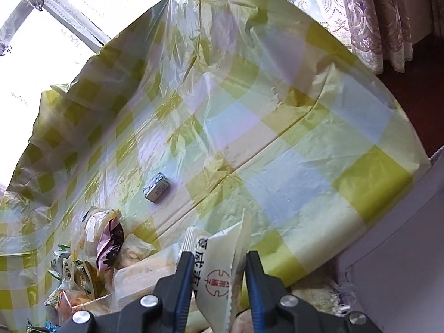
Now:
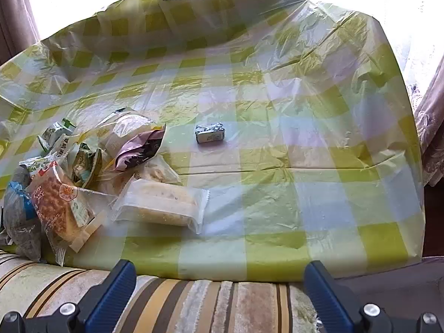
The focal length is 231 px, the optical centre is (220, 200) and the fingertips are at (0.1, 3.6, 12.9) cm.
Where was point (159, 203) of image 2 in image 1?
[141, 282]
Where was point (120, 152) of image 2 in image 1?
[97, 256]
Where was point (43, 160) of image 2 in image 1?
[57, 292]
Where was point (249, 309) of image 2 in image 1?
out of view
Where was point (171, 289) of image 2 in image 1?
out of view
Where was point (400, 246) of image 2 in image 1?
[393, 169]
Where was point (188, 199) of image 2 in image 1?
[162, 263]
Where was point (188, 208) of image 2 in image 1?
[165, 272]
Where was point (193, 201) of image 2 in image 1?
[167, 262]
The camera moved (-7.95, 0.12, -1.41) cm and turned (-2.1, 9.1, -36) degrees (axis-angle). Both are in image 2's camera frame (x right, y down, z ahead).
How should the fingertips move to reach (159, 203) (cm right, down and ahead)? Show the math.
Match in image 1: (141, 282)
Lens distortion: too large to triangulate
Depth by eye ≈ 19.8 cm
Right of the camera ≈ -5.4 cm
Down from the camera ≈ 0.3 cm
Offset = (right, down, depth) - fingertips = (-5.4, 0.3, 19.8) - (0.1, 3.6, 12.9) = (-5.5, -3.3, 6.9) cm
Between the fingers? no
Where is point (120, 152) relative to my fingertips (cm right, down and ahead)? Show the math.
Match in image 1: (97, 256)
Lens distortion: too large to triangulate
Depth by eye ≈ 23.1 cm
Right of the camera ≈ -10.9 cm
Down from the camera ≈ -5.1 cm
Offset = (right, down, depth) - fingertips = (-10.9, -5.1, 23.1) - (0.1, 3.6, 12.9) = (-11.0, -8.7, 10.2) cm
Between the fingers? no
